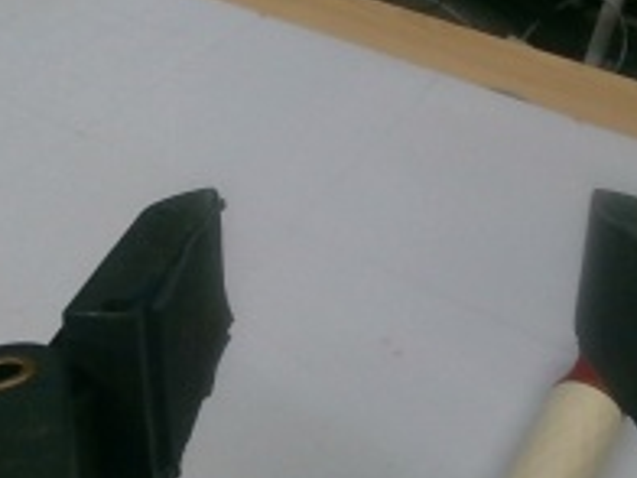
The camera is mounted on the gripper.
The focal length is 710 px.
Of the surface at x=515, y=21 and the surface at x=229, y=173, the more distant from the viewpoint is the surface at x=515, y=21.
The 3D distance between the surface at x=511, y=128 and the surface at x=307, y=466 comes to 21 cm.
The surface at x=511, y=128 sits 35 cm from the camera.
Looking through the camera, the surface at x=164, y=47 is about 40 cm away.
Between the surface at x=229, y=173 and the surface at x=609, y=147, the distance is 19 cm.
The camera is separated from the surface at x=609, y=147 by 34 cm.
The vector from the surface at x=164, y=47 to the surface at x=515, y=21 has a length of 152 cm.
